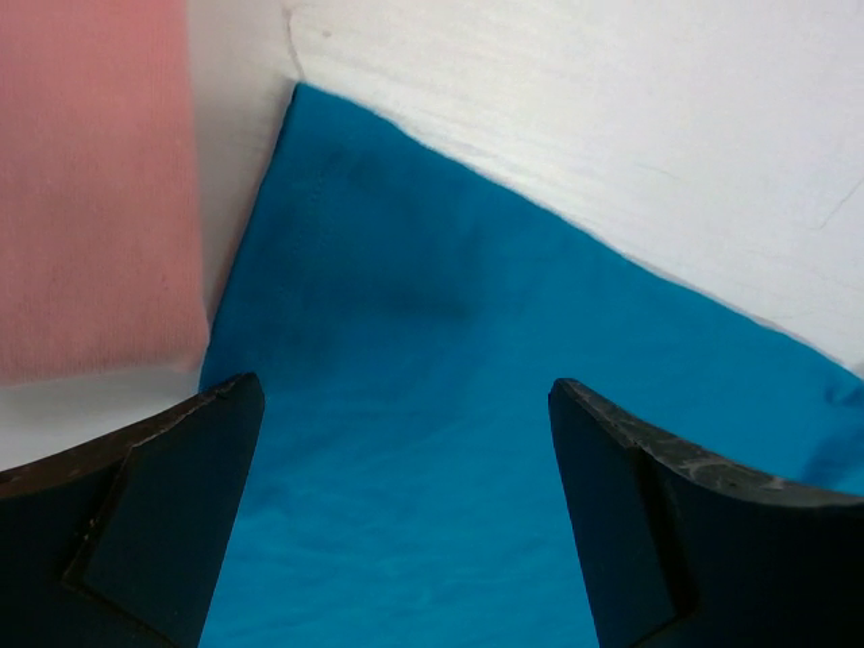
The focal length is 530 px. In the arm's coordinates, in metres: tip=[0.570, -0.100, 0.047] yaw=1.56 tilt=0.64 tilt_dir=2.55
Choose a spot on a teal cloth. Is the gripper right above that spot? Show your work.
Teal cloth: at (409, 304)
Where the gripper would land: (379, 359)
Error right in the picture: about 0.010 m
Error up in the picture: about 0.017 m
Picture right, in the arm's axes = (cos(yaw), sin(yaw)) = (cos(1.56), sin(1.56)) = (0.011, 1.000)
Picture up, in the arm's axes = (-sin(yaw), cos(yaw)) = (-1.000, 0.011)
Move = error right * picture right + error up * picture up = 0.010 * (0.011, 1.000) + 0.017 * (-1.000, 0.011) = (-0.017, 0.010) m
Target = tip + move = (0.570, -0.100) + (-0.017, 0.010) = (0.553, -0.090) m
Length of the move = sqrt((-0.017)^2 + 0.010^2) = 0.01972 m
Lined up (within 0.02 m)? 0.01972 < 0.02, so yes
